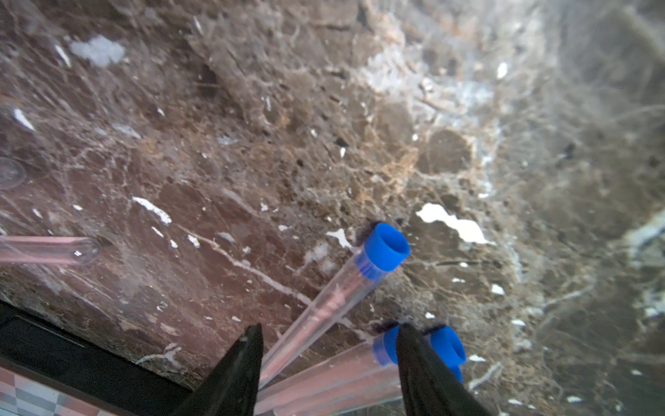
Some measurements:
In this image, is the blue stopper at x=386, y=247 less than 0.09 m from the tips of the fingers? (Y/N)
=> Y.
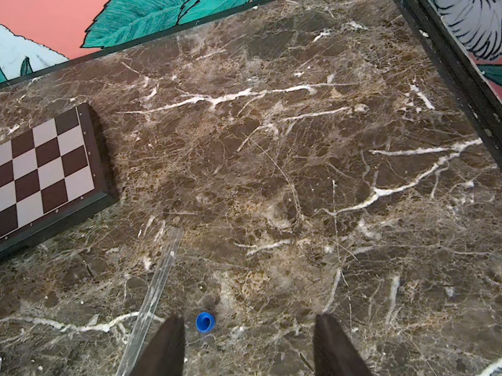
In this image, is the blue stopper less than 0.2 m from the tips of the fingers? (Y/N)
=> N.
